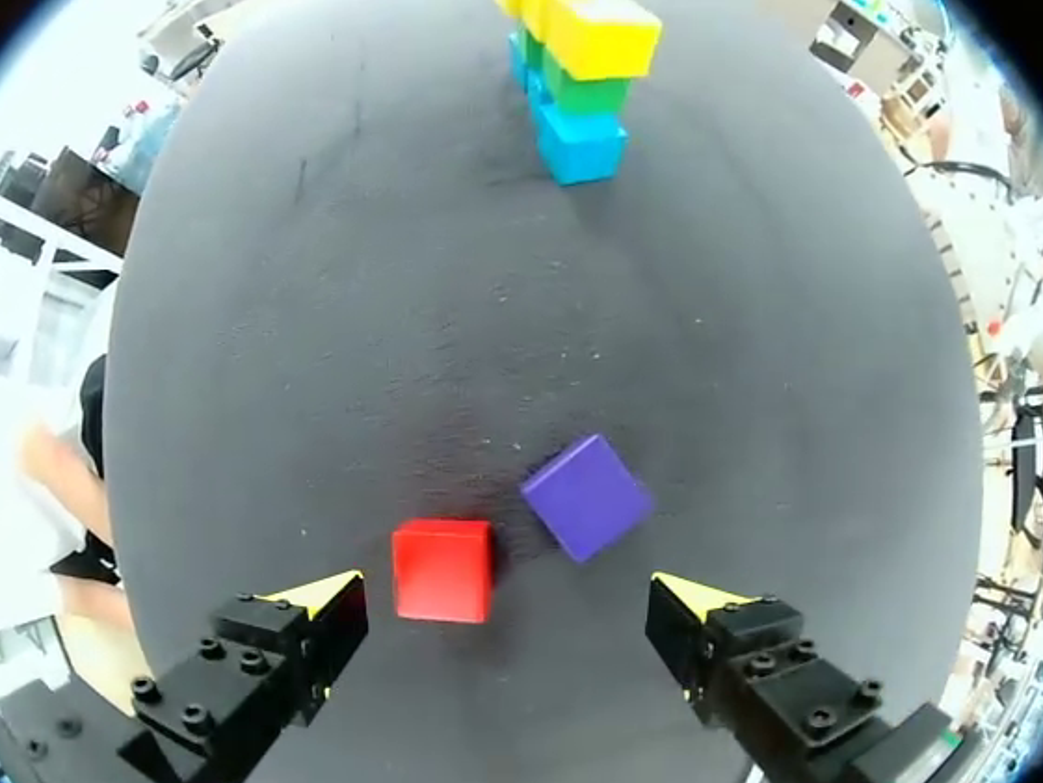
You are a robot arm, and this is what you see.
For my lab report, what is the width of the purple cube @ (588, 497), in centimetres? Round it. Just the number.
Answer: 3
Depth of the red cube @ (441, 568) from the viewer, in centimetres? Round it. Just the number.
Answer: 12
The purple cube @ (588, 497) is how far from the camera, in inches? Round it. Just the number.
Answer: 5
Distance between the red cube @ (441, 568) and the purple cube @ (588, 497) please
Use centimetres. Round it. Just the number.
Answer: 5
